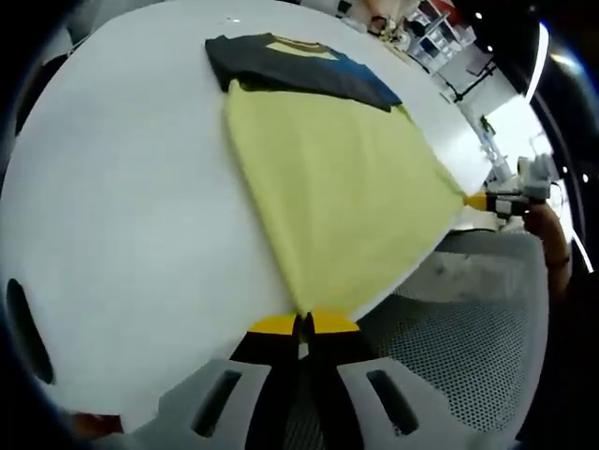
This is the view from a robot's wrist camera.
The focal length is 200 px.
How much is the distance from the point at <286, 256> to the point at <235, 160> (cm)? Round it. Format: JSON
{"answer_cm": 8}
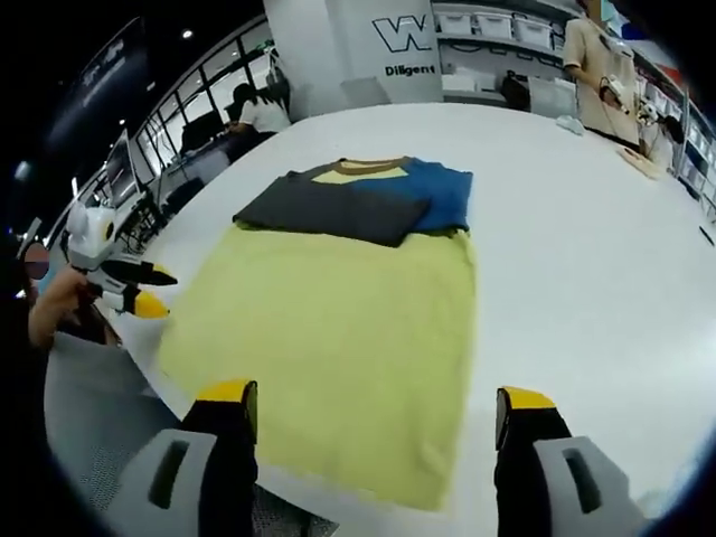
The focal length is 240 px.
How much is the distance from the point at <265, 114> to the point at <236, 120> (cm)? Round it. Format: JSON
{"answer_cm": 30}
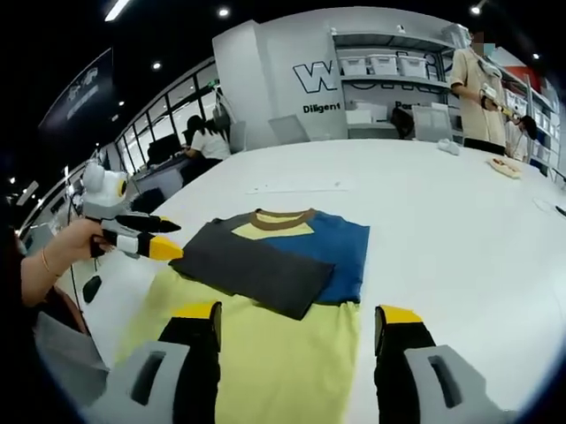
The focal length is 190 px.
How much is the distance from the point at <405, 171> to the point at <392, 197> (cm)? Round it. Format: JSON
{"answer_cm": 18}
